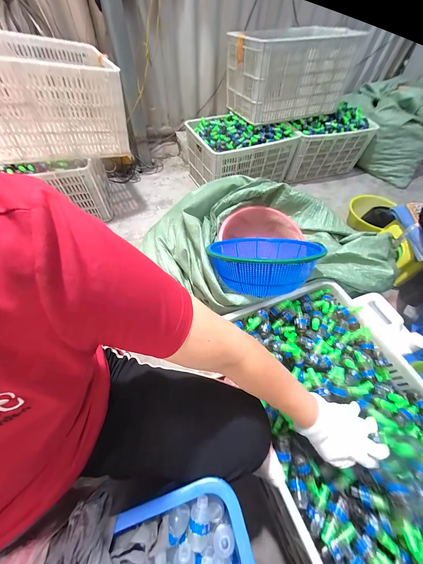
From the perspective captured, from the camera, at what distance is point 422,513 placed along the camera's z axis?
37.3 centimetres

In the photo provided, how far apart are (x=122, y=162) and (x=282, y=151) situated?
41.03 inches

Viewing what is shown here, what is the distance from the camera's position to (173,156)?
148.8 centimetres

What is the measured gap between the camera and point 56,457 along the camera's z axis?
0.265 metres

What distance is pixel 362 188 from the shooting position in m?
1.433

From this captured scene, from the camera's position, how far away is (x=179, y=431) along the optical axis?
1.144 feet

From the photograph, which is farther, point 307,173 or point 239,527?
point 307,173

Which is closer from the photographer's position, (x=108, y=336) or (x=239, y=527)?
(x=108, y=336)

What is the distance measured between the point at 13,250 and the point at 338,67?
160.2 centimetres

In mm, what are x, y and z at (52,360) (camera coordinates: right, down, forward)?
(-122, 60, 156)

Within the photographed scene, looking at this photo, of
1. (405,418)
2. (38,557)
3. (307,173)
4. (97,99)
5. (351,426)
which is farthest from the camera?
(307,173)

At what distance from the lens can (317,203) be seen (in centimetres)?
86.6

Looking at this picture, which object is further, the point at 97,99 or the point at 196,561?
the point at 97,99

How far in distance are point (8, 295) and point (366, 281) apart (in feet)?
2.707

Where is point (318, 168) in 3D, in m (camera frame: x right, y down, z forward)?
(0.724, -0.768, 1.374)

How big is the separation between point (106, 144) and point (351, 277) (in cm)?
117.7

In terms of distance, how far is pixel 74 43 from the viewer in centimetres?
89.5

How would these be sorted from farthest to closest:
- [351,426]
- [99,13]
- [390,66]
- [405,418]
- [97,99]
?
[390,66], [99,13], [97,99], [405,418], [351,426]

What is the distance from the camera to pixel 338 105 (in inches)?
46.89

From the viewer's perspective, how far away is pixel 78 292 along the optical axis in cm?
13.6

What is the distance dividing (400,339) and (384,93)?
1752 mm

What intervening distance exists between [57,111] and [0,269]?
1058 millimetres

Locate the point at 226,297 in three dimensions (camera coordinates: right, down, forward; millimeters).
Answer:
(42, 43, 551)
